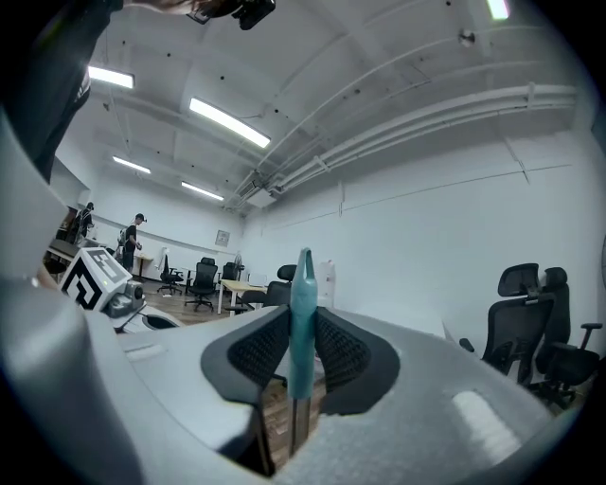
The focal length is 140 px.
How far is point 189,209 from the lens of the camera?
3.896 metres

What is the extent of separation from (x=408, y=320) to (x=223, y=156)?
13.621ft

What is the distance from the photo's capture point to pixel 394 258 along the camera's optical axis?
135.6 centimetres

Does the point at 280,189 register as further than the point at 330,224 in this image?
Yes

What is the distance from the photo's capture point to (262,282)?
261.5cm

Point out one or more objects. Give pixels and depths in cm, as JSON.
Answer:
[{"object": "handle", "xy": [303, 312], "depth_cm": 9.7}]

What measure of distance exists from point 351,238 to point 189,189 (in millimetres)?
4820

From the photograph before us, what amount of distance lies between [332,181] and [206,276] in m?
3.286

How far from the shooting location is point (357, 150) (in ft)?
5.037

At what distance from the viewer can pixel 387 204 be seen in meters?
1.542

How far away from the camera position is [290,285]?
1.326m

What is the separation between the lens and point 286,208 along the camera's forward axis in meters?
3.202

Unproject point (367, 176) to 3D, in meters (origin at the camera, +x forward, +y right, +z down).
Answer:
(1.841, 0.936, -0.891)

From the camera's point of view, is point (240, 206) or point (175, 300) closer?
point (175, 300)

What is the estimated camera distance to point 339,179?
2.230 metres

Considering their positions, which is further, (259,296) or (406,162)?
(259,296)

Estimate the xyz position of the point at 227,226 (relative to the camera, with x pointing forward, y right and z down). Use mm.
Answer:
(4741, -2654, -434)

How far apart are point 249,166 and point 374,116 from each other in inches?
106.70
